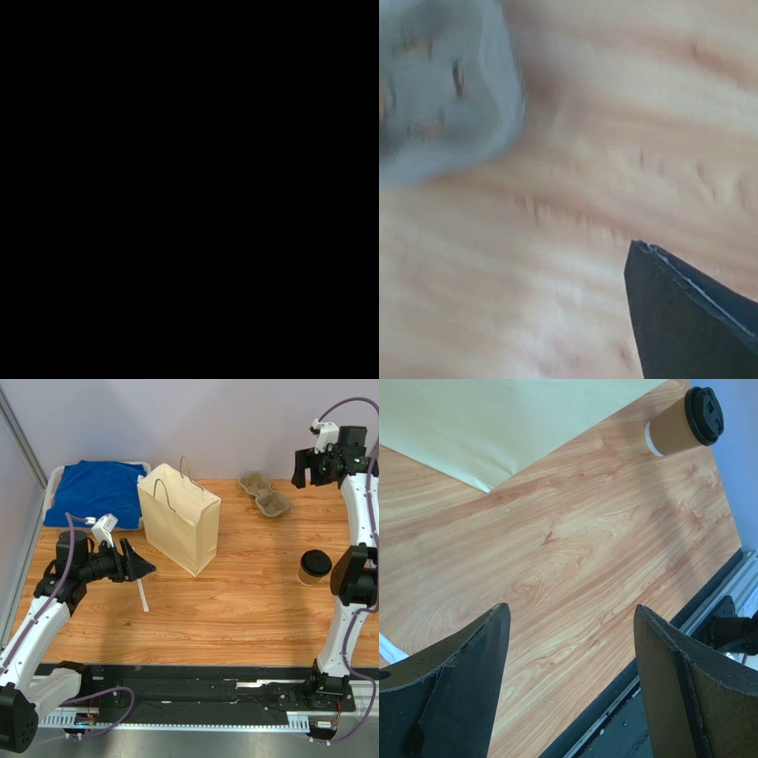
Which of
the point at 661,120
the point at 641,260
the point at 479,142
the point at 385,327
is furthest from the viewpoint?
the point at 661,120

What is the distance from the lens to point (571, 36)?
37.3 cm

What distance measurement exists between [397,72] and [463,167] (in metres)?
0.066

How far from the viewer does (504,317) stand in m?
0.365

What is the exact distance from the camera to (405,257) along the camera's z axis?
1.176 ft

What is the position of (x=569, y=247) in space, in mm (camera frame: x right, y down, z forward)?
(-1, 33, 371)

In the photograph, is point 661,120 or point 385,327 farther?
point 661,120

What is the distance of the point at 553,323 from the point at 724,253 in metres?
0.104

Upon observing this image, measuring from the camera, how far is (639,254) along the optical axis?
0.467ft

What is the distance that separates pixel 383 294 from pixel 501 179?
0.307 ft

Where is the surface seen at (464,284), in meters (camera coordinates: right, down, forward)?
(-0.059, 0.054, 0.363)

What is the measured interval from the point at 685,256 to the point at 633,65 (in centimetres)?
11.2

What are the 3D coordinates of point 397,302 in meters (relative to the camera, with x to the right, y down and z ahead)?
(-0.097, 0.064, 0.357)

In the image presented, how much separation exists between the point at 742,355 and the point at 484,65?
10.72 inches

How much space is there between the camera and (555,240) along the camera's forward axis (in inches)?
14.56

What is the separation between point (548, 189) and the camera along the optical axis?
370 mm

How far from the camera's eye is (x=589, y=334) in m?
0.371

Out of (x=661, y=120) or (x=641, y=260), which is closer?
(x=641, y=260)

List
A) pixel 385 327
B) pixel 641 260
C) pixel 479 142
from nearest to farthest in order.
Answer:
pixel 641 260, pixel 479 142, pixel 385 327

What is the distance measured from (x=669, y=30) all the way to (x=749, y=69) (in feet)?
0.166

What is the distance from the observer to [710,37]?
15.10 inches

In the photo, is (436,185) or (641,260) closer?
(641,260)

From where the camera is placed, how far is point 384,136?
1.168 feet
